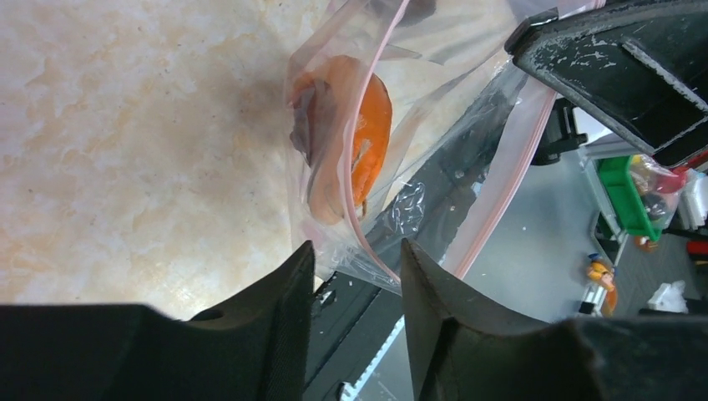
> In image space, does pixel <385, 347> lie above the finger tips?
No.
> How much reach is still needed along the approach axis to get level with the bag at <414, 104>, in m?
0.347 meters.
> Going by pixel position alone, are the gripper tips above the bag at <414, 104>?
No.
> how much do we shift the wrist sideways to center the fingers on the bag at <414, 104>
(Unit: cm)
Right 7.6 centimeters.
